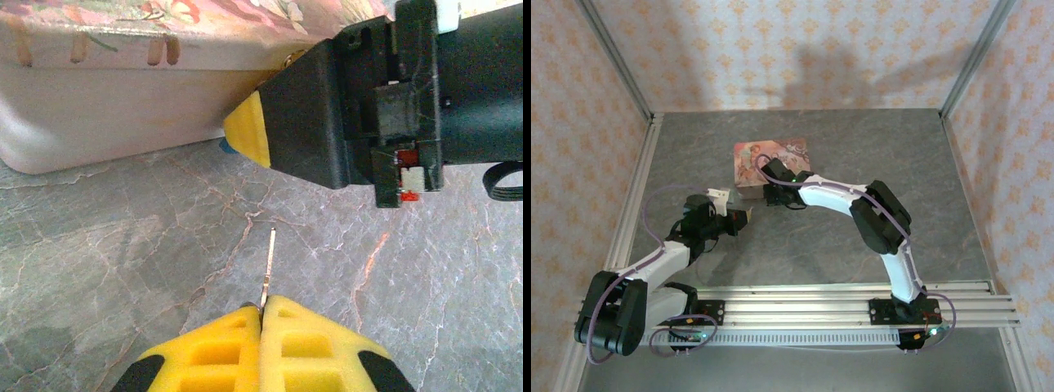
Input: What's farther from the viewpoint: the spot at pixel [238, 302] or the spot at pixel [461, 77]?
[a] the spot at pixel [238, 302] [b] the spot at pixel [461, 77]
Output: [a] the spot at pixel [238, 302]
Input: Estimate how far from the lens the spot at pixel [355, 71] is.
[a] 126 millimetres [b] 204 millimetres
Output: [a] 126 millimetres
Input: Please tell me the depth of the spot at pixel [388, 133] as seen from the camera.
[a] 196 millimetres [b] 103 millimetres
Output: [b] 103 millimetres
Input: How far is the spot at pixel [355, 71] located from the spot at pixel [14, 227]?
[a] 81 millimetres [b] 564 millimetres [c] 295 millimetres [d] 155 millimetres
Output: [d] 155 millimetres
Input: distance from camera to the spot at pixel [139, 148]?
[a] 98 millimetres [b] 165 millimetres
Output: [b] 165 millimetres
